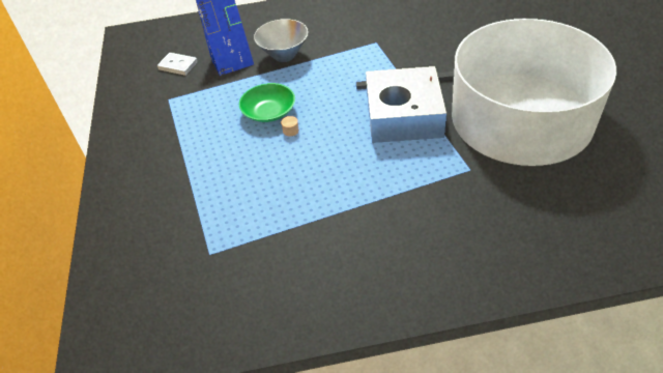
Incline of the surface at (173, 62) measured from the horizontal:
1°
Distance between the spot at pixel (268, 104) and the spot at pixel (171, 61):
25.6 cm
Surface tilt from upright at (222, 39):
23°
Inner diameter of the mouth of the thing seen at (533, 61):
23.7 cm
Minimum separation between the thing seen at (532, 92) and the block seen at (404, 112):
1.9 cm
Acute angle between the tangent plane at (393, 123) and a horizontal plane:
90°
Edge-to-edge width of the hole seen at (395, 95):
5.5 cm
